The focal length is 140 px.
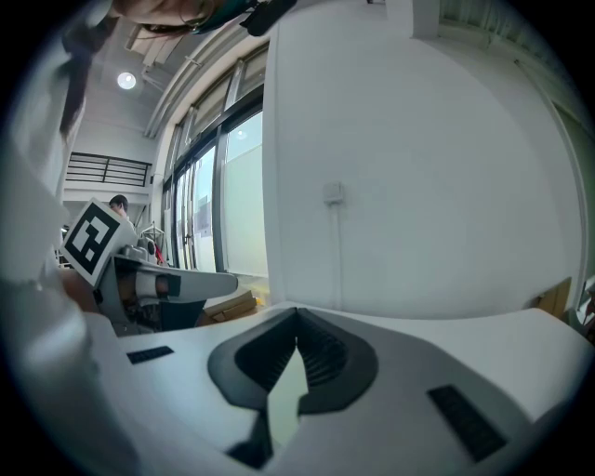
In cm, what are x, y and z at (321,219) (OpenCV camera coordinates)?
(10.0, -7.7, 60.5)

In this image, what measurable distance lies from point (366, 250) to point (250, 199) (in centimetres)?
113.5

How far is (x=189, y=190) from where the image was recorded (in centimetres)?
191.9

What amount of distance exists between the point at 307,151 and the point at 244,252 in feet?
3.577

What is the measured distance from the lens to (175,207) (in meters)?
2.322

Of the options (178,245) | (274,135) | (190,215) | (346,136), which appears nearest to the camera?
(346,136)

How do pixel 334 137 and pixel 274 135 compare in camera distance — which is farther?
pixel 274 135

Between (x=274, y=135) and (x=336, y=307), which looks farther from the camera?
(x=274, y=135)

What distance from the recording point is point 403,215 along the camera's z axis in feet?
1.469

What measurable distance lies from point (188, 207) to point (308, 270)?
2.313m

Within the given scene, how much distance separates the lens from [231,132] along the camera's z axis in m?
1.499

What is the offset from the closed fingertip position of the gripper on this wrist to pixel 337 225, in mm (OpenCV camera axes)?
(169, -103, 466)

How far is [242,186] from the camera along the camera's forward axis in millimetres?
1342

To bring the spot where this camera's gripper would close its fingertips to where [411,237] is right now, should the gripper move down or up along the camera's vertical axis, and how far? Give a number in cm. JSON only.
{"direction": "up", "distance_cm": 5.2}

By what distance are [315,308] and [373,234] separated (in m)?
0.410

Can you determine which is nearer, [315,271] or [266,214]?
[315,271]

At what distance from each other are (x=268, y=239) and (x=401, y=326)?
26.86 inches

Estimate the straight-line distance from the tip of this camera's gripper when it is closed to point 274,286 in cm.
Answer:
64.1

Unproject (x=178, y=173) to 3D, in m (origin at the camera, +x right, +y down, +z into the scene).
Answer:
(-2.625, -1.398, 2.330)

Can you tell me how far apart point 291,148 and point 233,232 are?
3.539ft

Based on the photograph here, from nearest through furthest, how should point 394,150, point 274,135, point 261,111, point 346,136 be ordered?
point 394,150
point 346,136
point 274,135
point 261,111

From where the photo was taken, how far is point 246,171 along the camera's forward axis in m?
1.311

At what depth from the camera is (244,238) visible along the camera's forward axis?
132.6 cm

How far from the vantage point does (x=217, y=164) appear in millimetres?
1461

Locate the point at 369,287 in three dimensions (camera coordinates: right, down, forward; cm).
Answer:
(28.7, 20.4, 51.1)

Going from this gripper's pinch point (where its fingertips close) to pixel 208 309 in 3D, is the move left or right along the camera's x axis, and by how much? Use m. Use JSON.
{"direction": "left", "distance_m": 0.405}

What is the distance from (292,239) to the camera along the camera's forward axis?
0.672m
